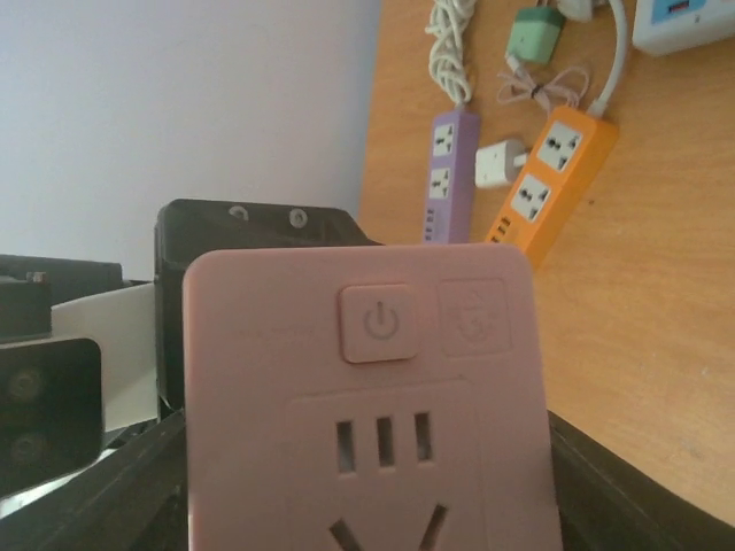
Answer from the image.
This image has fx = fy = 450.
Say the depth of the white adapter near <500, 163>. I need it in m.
0.444 metres
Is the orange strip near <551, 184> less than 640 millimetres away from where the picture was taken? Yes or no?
yes
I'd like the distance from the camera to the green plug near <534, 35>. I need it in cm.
41.0 centimetres
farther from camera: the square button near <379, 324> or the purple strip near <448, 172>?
the purple strip
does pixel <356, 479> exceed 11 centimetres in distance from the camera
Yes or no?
no
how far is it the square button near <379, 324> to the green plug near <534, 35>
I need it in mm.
433 millimetres
